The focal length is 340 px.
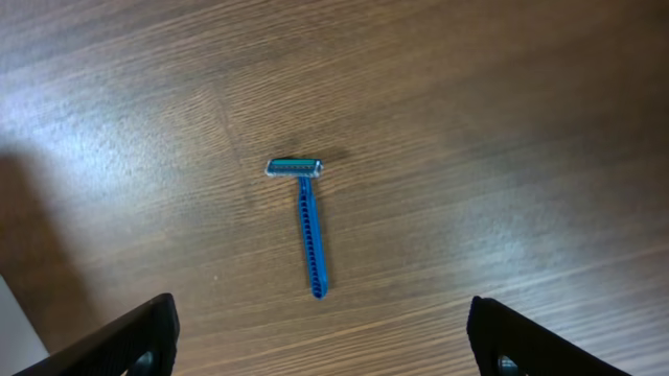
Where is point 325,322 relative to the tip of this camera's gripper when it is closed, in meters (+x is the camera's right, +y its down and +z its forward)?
(-0.005, 0.079, 0.190)

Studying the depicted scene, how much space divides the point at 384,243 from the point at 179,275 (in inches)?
6.53

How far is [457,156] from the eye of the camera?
0.24 meters

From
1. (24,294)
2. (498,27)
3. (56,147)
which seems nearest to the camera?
(498,27)

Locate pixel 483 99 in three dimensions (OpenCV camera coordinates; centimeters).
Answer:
(10.5, -6.0, 23.3)

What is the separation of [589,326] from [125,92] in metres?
0.41

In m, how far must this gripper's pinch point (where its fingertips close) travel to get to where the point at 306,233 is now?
0.16

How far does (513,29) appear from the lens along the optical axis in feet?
0.72

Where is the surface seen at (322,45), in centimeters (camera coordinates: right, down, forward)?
(-0.6, -9.3, 22.2)

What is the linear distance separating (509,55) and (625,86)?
8.5 centimetres

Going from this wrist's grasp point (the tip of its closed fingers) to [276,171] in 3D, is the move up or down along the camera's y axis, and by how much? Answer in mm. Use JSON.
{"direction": "up", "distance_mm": 45}

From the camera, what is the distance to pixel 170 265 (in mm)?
269

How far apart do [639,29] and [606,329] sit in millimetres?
238

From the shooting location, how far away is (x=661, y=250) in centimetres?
26.6

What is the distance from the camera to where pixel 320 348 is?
292 mm

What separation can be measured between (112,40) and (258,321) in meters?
0.23

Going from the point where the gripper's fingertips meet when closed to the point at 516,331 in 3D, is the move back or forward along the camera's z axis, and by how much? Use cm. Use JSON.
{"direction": "back", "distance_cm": 2.2}

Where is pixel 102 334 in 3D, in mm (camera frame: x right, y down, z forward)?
(-46, 29, 67)

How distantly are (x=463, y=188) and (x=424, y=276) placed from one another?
77mm

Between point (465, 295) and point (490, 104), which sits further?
point (465, 295)

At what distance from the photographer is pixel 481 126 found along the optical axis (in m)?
0.24

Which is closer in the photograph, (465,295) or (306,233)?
(306,233)

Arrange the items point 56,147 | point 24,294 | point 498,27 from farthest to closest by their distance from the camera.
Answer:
point 24,294
point 56,147
point 498,27

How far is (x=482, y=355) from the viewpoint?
88 millimetres

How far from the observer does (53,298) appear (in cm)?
27.8

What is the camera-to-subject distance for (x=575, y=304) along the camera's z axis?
0.28 m
